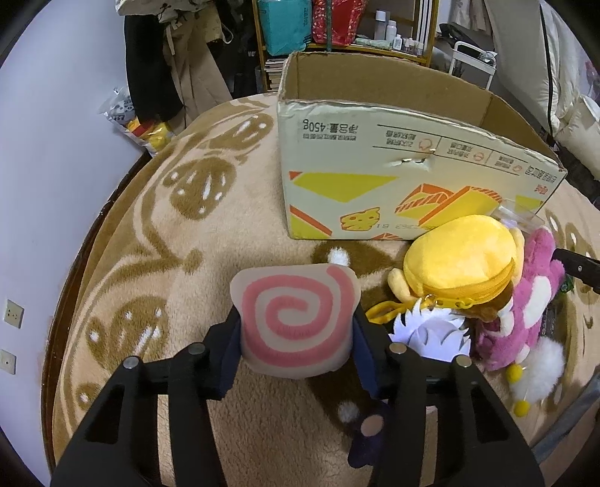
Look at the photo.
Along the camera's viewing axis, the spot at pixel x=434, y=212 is 0.146 meters out.
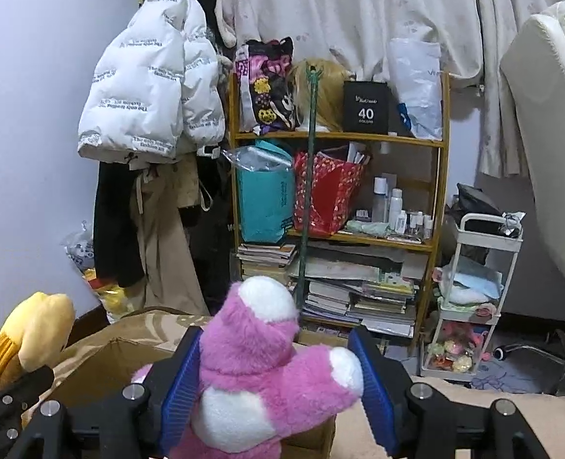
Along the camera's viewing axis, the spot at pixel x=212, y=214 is 1.152 meters out.
